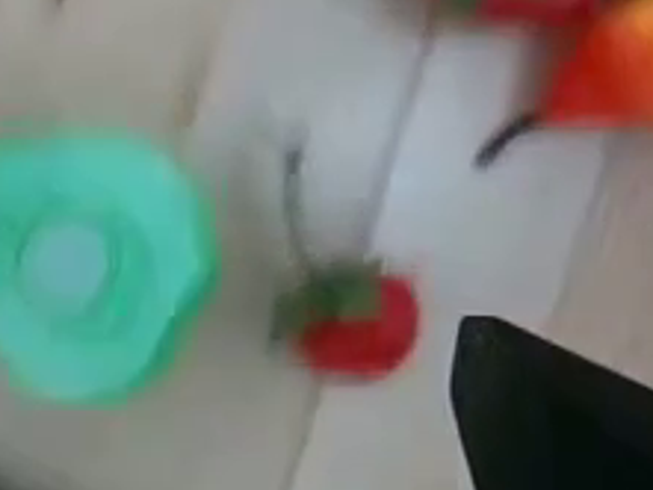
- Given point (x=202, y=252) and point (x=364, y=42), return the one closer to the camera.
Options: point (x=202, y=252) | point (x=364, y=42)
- point (x=202, y=252)
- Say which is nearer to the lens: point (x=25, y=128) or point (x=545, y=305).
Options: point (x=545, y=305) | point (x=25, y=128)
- point (x=25, y=128)
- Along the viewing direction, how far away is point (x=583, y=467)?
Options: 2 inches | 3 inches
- 3 inches
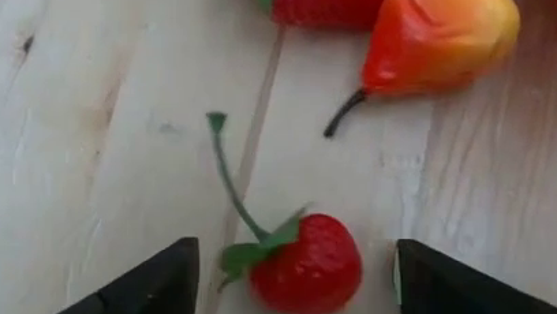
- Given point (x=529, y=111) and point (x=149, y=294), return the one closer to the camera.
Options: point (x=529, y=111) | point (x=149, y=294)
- point (x=149, y=294)
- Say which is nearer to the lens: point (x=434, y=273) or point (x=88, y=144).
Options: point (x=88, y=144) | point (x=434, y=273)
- point (x=434, y=273)
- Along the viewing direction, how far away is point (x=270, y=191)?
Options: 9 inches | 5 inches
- 5 inches
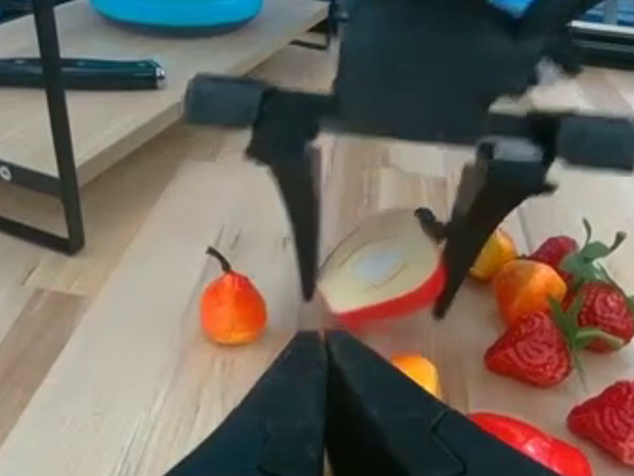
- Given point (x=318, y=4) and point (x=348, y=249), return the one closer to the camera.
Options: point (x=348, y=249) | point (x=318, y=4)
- point (x=348, y=249)
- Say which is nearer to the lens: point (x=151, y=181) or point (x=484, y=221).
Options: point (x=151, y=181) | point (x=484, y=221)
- point (x=484, y=221)
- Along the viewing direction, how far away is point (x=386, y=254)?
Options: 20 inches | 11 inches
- 11 inches
